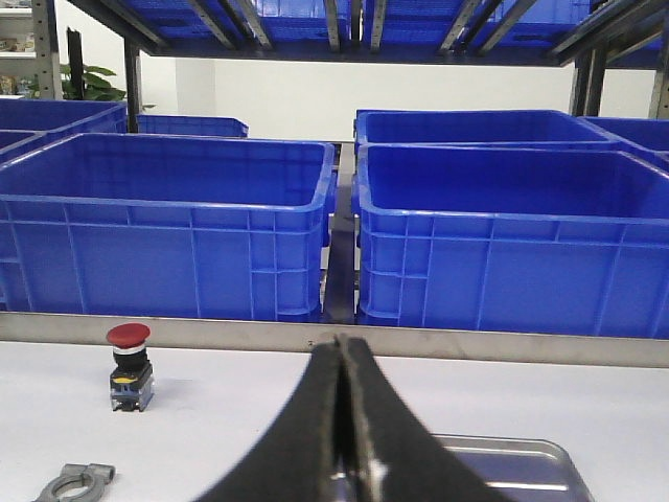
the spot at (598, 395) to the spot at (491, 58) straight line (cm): 193.2
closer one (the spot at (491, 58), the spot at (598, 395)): spot at (598, 395)
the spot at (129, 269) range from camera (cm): 59.3
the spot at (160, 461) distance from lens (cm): 42.1
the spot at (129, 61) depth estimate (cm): 216.5
